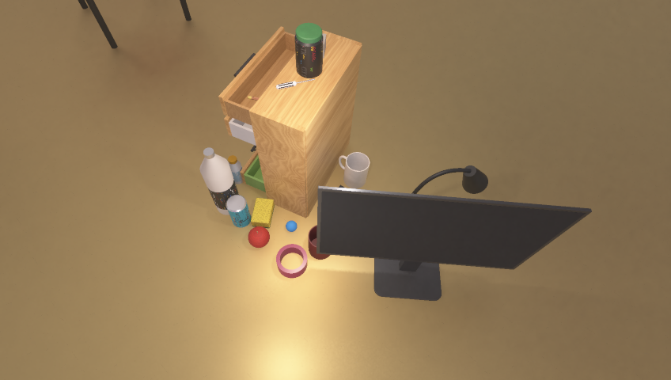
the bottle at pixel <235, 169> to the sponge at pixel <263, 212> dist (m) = 0.2
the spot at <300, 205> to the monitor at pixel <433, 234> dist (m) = 0.5
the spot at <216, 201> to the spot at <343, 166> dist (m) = 0.5
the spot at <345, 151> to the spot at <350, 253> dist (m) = 0.5
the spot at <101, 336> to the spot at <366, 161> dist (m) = 1.0
